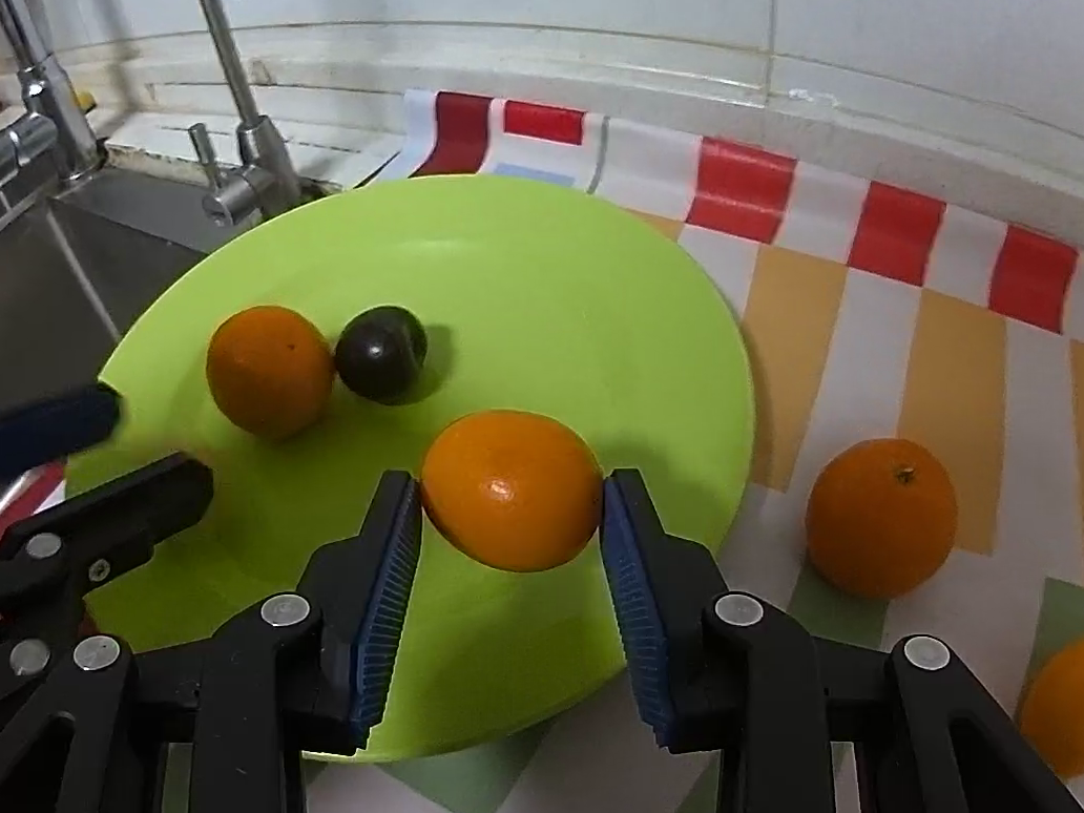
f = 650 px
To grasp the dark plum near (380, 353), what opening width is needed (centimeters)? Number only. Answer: 2.8
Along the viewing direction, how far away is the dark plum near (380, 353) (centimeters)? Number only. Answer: 18.9
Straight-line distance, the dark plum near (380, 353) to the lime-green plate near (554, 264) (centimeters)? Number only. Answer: 7.4
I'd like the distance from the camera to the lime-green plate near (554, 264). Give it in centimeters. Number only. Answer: 23.0
